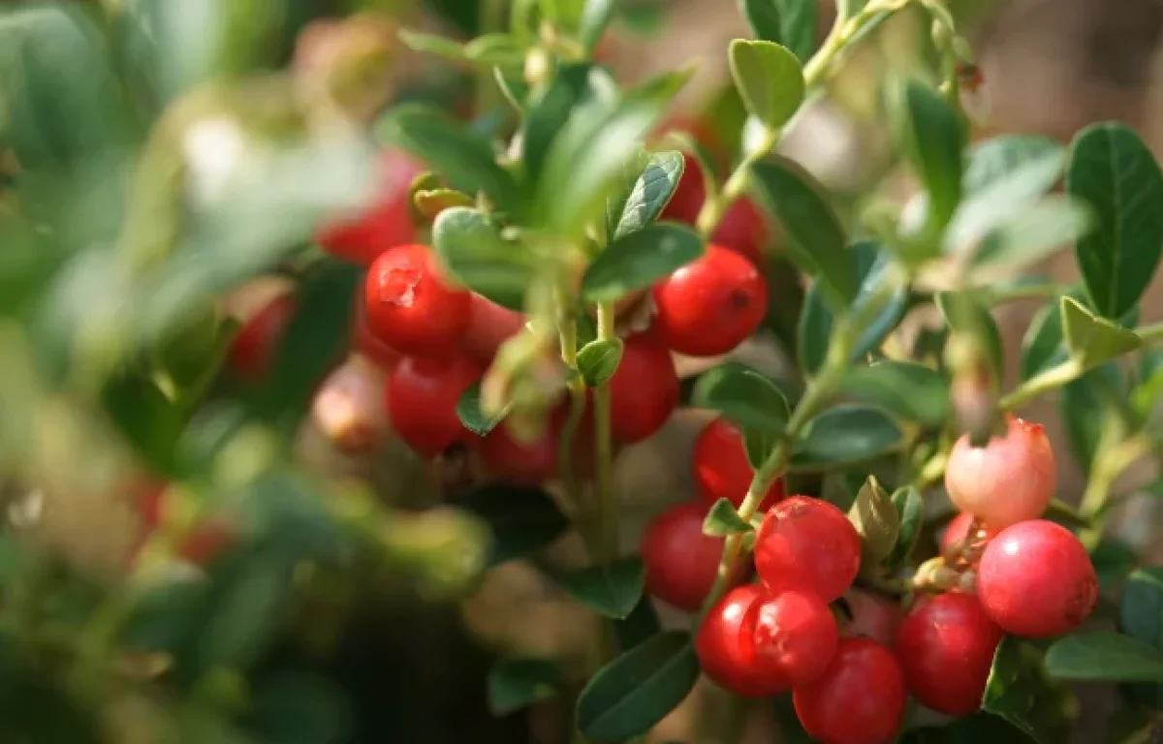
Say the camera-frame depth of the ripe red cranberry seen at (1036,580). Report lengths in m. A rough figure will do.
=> 0.14
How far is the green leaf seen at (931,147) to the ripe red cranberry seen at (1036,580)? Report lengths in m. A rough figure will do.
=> 0.03
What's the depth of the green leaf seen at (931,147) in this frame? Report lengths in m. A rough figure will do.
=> 0.13
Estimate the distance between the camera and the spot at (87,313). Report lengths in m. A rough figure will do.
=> 0.11
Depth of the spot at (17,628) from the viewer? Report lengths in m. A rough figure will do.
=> 0.13
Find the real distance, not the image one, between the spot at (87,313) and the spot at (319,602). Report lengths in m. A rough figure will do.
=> 0.07
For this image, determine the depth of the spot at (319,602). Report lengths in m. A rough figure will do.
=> 0.18
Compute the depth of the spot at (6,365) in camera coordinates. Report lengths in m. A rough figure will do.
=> 0.11
